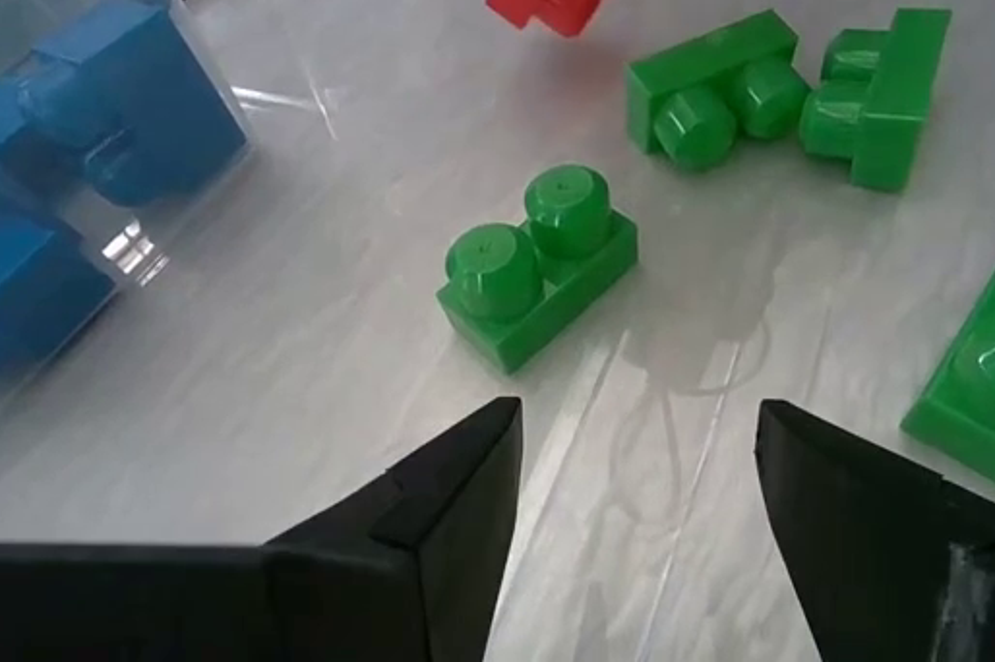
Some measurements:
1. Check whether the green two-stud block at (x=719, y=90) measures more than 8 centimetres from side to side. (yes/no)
No
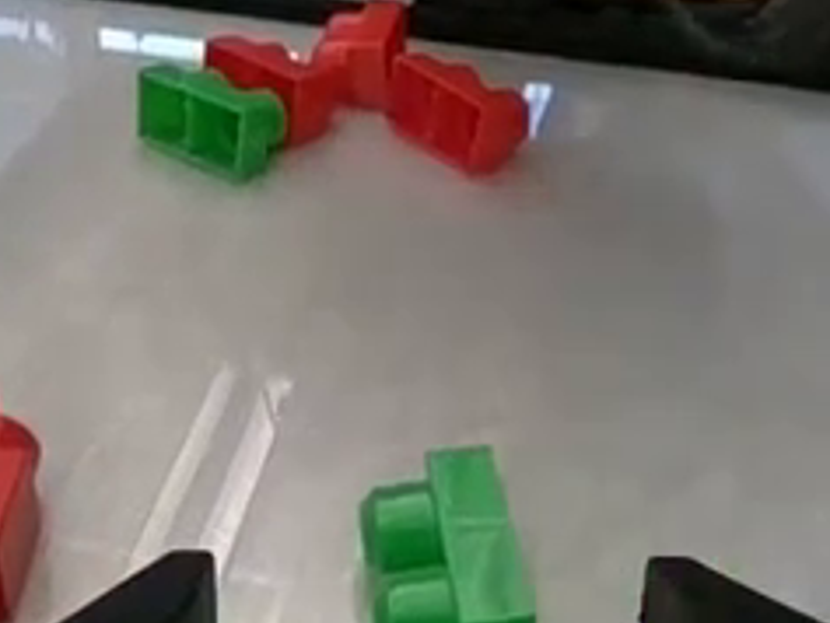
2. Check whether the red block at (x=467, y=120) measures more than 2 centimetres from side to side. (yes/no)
Yes
